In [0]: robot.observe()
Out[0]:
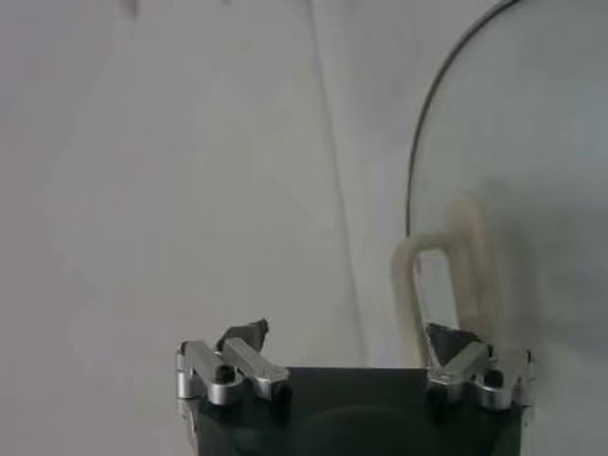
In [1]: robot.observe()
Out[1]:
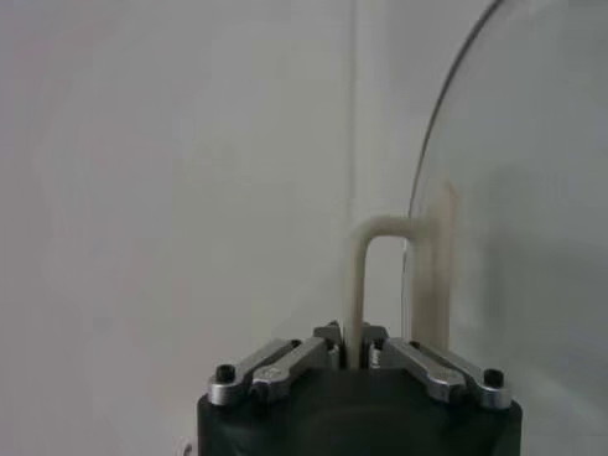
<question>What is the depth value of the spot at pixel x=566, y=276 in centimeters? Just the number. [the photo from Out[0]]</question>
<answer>18.2</answer>
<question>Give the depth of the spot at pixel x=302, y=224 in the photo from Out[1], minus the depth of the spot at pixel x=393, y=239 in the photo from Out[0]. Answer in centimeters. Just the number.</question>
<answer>16.3</answer>
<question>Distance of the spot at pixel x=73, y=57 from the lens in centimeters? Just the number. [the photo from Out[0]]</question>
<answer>52.7</answer>
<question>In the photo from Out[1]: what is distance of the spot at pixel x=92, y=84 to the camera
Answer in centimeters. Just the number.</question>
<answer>51.4</answer>
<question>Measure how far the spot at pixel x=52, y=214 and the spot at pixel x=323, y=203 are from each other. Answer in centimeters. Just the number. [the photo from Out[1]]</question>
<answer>34.0</answer>
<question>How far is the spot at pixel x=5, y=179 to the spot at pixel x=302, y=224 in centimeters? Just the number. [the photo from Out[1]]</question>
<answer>36.6</answer>
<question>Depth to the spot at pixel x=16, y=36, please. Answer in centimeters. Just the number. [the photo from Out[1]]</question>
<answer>50.2</answer>
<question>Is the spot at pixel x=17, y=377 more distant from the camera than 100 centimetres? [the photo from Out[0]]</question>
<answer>No</answer>
